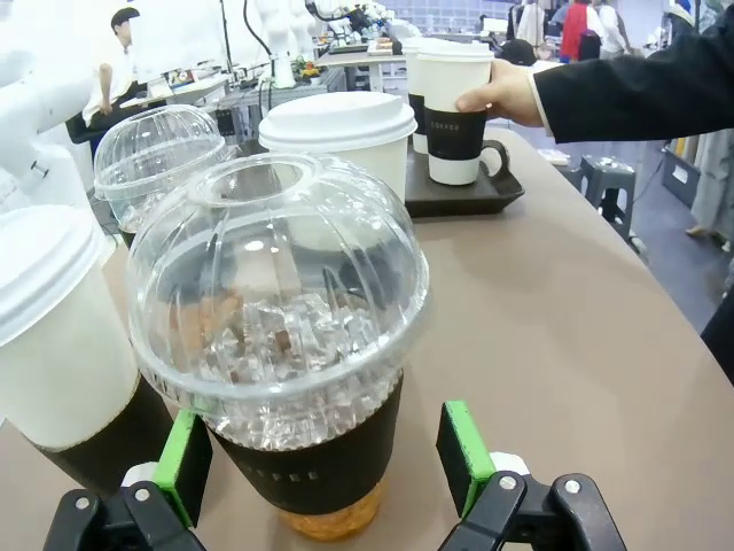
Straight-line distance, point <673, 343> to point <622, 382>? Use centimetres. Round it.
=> 6
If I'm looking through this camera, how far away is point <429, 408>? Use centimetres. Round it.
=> 26
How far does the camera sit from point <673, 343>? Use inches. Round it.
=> 9
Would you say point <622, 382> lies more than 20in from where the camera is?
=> nope
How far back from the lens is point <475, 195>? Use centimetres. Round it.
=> 47
